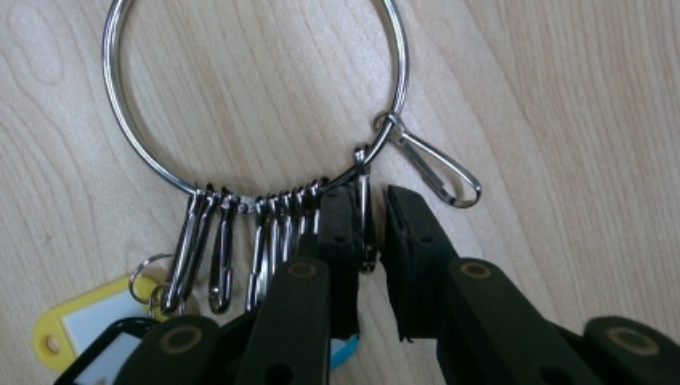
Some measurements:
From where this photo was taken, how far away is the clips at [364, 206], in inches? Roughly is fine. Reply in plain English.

Seen from the camera, the clips at [364, 206] lies at a depth of 4 in.

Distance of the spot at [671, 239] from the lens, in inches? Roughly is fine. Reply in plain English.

In camera coordinates, the spot at [671, 239] has a depth of 4 in.

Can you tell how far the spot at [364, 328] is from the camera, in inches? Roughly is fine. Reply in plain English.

The spot at [364, 328] is at a depth of 5 in.

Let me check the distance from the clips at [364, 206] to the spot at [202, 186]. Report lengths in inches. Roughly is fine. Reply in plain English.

The spot at [202, 186] lies at a distance from the clips at [364, 206] of about 2 in.

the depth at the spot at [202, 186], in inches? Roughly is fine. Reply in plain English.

Along the camera's viewing axis, the spot at [202, 186] is 4 in out.

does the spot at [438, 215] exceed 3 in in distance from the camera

yes

